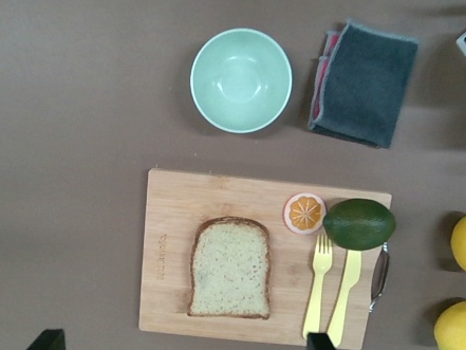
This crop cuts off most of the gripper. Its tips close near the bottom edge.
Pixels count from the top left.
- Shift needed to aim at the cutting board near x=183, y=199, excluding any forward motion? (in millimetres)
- Left by 31 millimetres, up by 6 millimetres
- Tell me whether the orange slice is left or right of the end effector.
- Right
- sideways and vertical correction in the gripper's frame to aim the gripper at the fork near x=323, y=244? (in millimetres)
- Right by 159 millimetres, down by 56 millimetres
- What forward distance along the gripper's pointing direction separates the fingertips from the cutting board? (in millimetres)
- 392 millimetres
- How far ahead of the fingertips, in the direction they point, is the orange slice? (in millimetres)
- 385 millimetres
